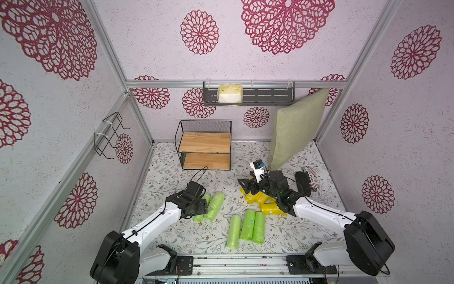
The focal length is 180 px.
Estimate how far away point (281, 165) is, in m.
1.08
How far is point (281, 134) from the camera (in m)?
0.89
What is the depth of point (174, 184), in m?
1.02
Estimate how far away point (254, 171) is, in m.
0.74
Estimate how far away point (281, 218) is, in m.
0.89
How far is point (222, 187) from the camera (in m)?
1.01
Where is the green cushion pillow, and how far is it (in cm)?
(297, 122), 85.9 cm
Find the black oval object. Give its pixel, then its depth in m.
(304, 176), 1.024 m
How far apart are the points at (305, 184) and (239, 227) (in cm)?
45.3
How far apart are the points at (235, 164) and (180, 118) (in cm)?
46.3
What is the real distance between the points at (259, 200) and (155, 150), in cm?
76.4
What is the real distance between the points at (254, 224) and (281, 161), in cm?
39.5
